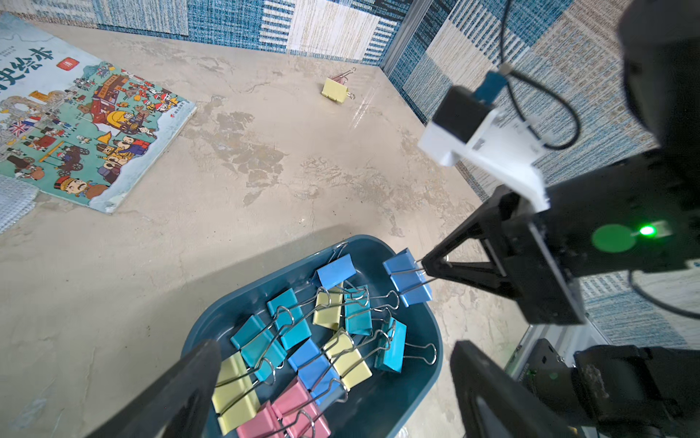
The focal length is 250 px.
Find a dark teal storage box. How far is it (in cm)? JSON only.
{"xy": [385, 399], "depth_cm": 26.1}
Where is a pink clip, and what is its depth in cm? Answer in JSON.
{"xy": [295, 397], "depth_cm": 22.6}
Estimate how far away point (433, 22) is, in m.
0.648
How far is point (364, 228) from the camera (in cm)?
39.6
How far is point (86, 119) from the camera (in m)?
0.288
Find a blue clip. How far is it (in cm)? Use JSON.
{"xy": [297, 333], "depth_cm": 25.5}
